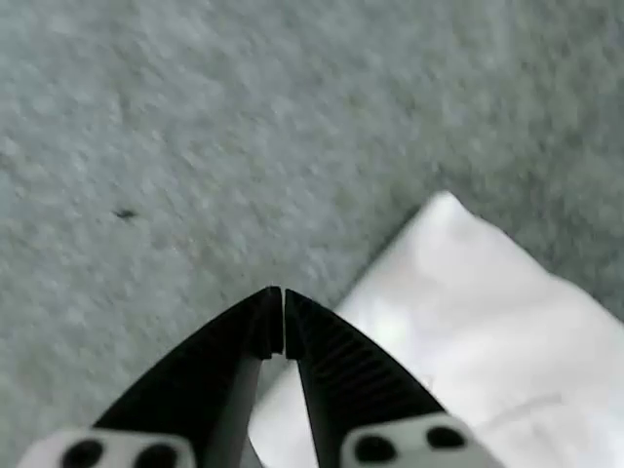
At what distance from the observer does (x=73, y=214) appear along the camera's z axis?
0.567ft

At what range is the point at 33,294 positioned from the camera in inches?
7.37

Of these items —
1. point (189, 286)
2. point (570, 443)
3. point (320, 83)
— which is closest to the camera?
point (320, 83)

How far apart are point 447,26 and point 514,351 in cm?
14.4

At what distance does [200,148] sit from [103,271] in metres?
0.07

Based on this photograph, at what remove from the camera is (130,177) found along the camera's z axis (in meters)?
0.17

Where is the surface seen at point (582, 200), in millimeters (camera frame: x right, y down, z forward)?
(114, -11, 180)

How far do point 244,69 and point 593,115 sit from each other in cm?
13.0

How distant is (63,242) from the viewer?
17.8 cm

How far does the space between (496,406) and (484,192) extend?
0.11 metres

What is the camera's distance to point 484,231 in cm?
17.7

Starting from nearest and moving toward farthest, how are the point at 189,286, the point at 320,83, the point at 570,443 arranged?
1. the point at 320,83
2. the point at 189,286
3. the point at 570,443

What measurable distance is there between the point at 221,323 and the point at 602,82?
6.24 inches

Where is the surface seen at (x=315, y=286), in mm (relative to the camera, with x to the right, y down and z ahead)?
(6, 25, 188)

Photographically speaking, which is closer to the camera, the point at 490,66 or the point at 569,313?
the point at 490,66

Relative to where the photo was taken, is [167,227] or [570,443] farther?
[570,443]

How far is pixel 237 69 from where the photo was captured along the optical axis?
0.15 meters

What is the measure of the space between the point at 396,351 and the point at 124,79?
15.7 centimetres

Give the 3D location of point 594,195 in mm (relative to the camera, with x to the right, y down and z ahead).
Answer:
(118, -13, 179)

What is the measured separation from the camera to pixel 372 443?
74mm

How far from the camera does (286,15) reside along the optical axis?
0.478 ft

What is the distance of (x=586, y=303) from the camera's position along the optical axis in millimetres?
195

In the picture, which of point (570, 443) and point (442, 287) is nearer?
point (442, 287)
